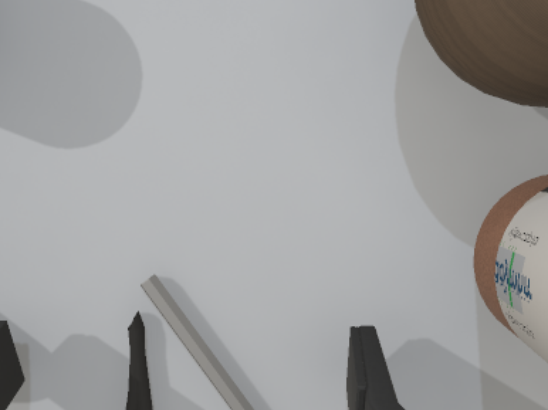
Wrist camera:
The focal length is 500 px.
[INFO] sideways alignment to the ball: 67 mm to the right
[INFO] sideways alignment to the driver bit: 7 mm to the right
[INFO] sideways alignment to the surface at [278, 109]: 24 mm to the right
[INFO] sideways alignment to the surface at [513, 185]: 84 mm to the right
